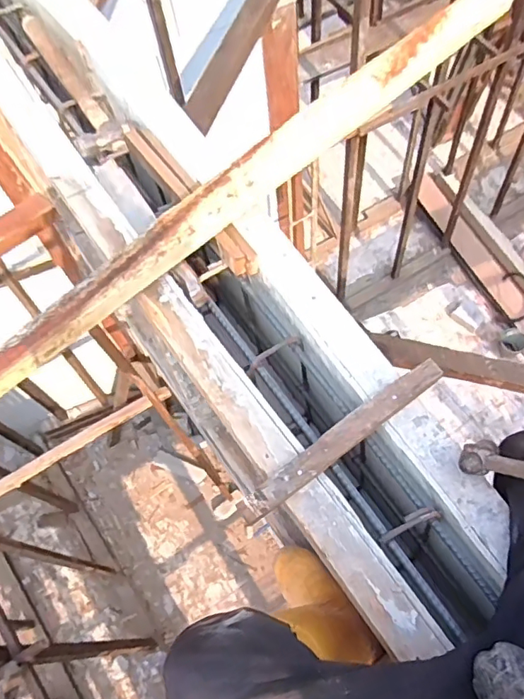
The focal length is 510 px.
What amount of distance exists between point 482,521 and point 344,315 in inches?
13.03

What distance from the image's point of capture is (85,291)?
27.70 inches

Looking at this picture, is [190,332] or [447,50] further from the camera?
[447,50]

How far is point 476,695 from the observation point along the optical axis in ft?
1.33

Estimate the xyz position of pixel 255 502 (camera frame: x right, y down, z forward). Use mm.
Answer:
(-7, 181, 580)

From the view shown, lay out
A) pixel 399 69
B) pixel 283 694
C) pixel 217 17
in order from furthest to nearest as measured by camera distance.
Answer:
pixel 217 17, pixel 399 69, pixel 283 694

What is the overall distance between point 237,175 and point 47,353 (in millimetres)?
355

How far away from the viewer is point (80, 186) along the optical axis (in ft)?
2.88

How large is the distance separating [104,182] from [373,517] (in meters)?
0.65

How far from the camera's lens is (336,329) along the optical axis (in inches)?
27.90

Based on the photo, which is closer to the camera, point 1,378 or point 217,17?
point 1,378

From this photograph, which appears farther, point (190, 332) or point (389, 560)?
point (190, 332)

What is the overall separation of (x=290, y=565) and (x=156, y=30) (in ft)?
7.59

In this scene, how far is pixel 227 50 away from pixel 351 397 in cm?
126.4

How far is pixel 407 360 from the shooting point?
1.10 m

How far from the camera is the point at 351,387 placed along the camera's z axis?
673 mm

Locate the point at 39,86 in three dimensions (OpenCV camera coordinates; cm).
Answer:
(-36.5, -42.8, 100.5)

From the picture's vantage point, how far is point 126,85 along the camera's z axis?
7.932 ft

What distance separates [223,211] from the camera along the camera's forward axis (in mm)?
762

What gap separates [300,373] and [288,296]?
0.13 meters

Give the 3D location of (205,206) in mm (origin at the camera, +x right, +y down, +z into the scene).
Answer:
(-72, -185, 750)

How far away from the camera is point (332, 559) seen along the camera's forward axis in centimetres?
55.3

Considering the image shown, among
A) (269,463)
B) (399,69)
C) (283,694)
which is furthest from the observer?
(399,69)
